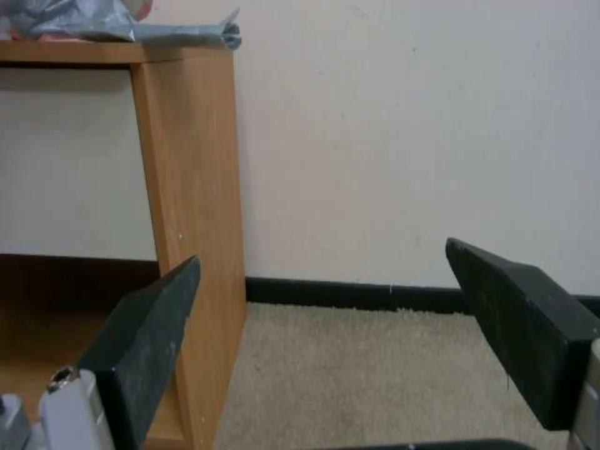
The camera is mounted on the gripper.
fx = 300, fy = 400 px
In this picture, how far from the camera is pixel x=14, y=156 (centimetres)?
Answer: roughly 31.3 cm
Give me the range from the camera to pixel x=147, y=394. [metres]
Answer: roughly 0.086 m
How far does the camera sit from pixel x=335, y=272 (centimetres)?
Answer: roughly 73.5 cm
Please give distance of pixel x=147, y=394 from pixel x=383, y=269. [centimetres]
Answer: roughly 68.3 cm
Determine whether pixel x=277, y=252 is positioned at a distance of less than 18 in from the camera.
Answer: no
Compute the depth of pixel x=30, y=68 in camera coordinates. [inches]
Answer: roughly 10.9 in
